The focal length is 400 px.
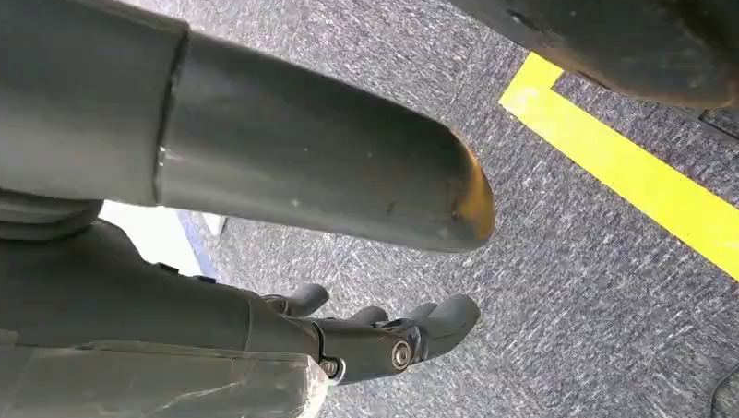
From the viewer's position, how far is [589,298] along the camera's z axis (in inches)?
21.25

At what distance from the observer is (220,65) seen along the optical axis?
0.421 feet

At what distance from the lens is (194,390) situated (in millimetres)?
206

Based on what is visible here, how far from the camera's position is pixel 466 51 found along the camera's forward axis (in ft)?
2.124

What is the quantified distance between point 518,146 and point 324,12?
0.552 metres

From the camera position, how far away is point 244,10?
113.4 cm

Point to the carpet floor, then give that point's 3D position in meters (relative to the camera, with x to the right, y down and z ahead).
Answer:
(578, 267), at (0.289, 0.081, 0.548)

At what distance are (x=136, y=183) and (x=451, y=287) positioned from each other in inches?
24.53

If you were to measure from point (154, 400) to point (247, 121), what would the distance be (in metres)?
0.156

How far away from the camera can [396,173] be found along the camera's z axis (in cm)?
14.5

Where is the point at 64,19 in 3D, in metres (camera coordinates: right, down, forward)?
(-0.089, -0.055, 0.116)

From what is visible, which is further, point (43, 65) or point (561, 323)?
point (561, 323)

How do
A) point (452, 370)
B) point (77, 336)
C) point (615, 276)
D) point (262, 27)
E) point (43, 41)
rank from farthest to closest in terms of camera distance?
point (262, 27) → point (452, 370) → point (615, 276) → point (77, 336) → point (43, 41)

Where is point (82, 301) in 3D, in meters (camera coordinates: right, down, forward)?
(-0.131, 0.042, 0.181)

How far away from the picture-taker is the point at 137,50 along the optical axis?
0.397 ft

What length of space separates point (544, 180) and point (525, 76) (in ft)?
0.508

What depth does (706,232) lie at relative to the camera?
0.445 meters

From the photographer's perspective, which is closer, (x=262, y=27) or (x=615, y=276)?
(x=615, y=276)
